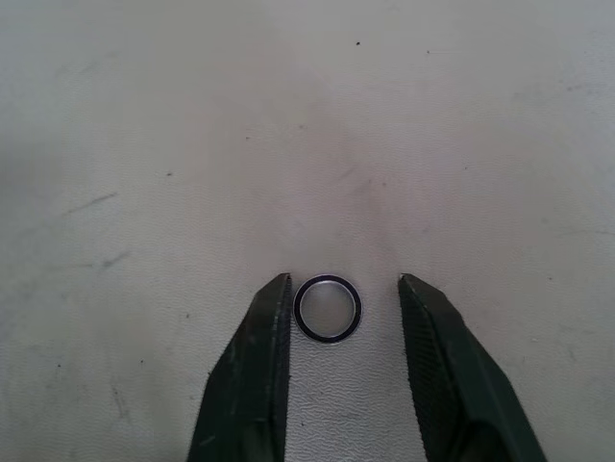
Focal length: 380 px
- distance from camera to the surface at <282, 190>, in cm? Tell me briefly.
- From the viewpoint of this photo, the surface at <282, 190> is 11.9cm away.
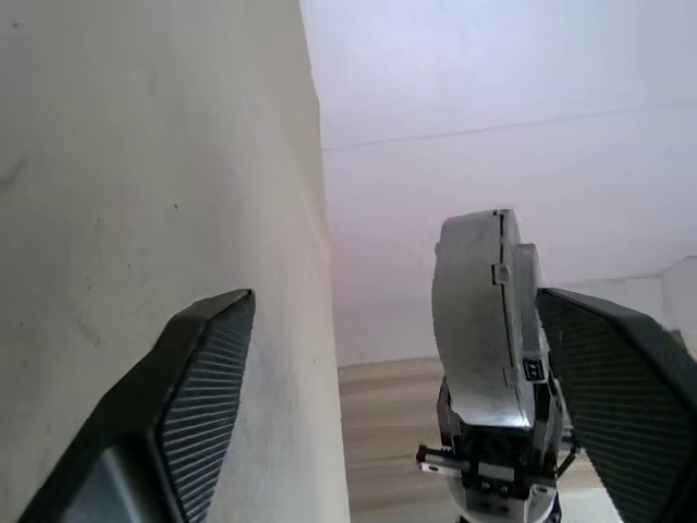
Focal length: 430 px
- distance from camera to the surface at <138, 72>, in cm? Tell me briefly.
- From the viewpoint of this photo, the surface at <138, 72> is 15.3cm away.
